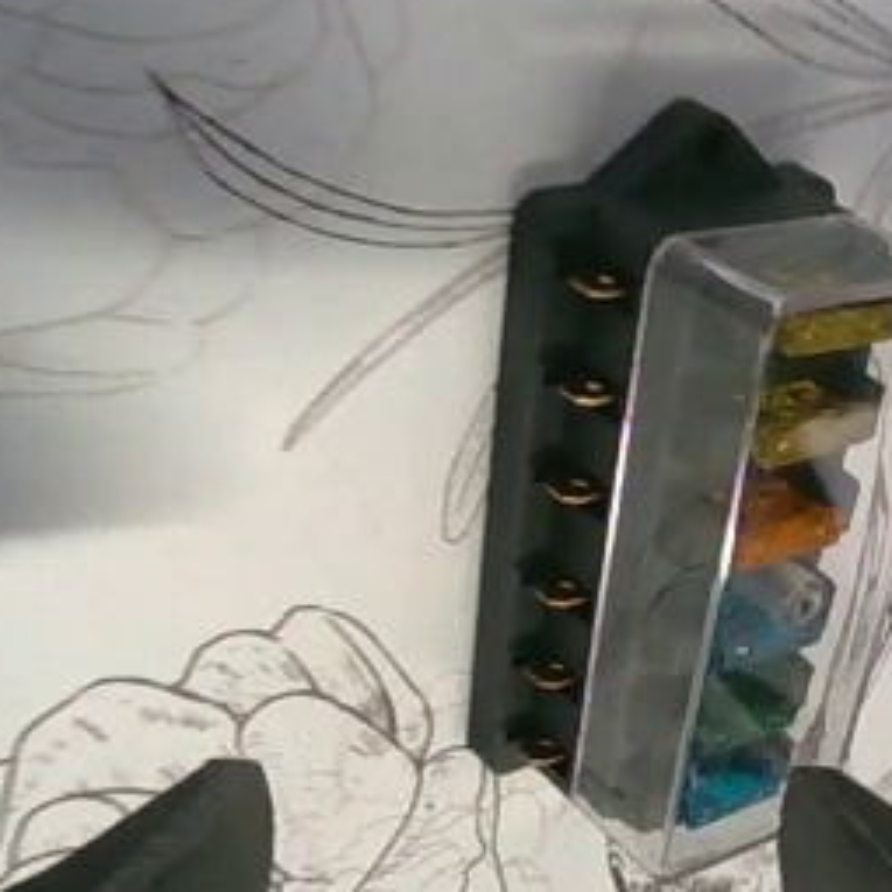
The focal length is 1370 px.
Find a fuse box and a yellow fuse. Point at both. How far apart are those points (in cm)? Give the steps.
Fuse box: at (718, 337), depth ~ 16.8 cm
Yellow fuse: at (851, 323), depth ~ 17.2 cm
Offset in the image plane ~ 1.7 cm
Depth offset = 17.2 - 16.8 = 0.4 cm
Total distance = sqrt(offset in the image plane**2 + depth offset**2) = sqrt(1.7**2 + 0.4**2) = 1.7 cm
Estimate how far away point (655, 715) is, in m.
0.20
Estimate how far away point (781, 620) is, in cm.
19.7
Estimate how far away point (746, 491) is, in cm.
17.8
